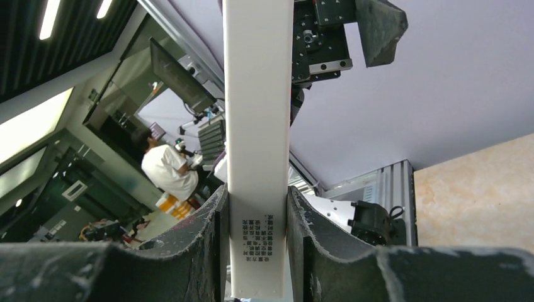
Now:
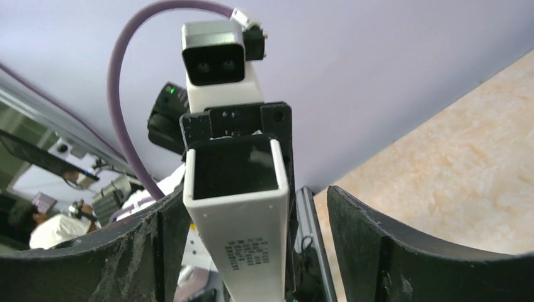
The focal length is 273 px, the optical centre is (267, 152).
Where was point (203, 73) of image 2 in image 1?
moved
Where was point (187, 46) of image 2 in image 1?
moved
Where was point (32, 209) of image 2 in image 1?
[148, 133]
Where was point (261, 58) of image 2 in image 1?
moved
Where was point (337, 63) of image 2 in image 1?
[497, 16]
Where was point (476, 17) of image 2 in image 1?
out of view
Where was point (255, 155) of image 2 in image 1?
moved
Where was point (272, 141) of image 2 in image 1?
moved
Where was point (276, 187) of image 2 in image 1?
moved
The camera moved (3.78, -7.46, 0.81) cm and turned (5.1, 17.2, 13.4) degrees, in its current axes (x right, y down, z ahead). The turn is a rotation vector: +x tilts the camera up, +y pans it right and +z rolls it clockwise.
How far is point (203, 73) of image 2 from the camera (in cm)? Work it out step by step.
In image 1: it moved, so can't triangulate
Estimated depth ≈ 19.6 cm
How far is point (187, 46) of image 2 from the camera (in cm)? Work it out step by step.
In image 1: it moved, so can't triangulate
Estimated depth ≈ 17.4 cm
